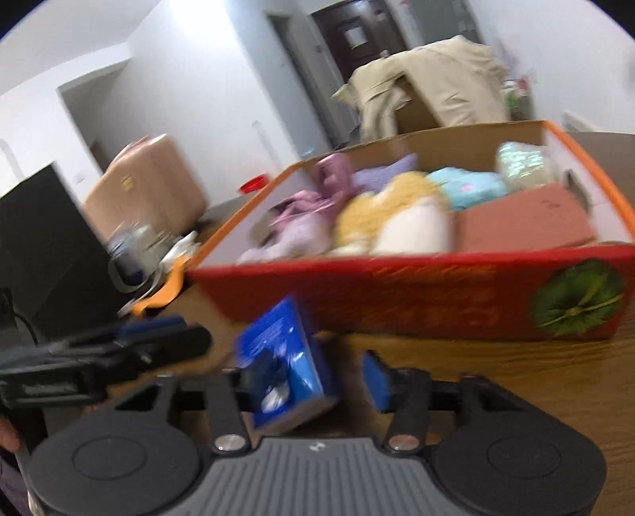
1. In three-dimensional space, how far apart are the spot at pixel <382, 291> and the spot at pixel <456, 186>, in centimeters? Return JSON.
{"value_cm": 14.4}
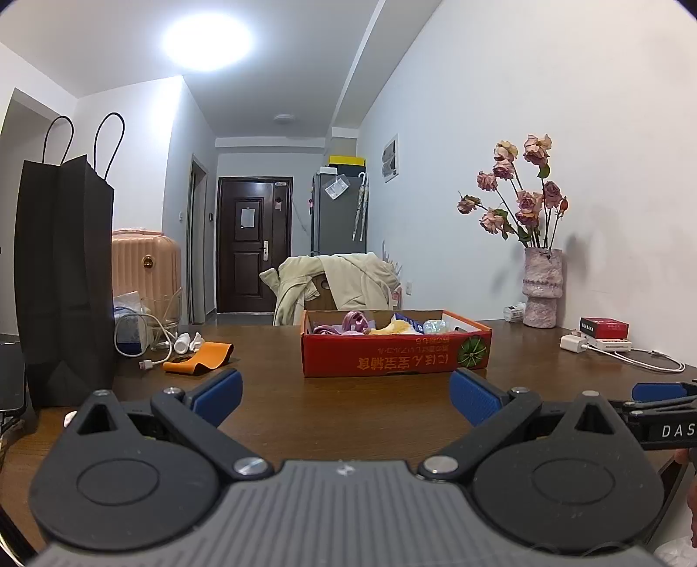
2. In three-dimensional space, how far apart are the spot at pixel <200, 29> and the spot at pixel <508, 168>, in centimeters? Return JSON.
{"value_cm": 250.2}
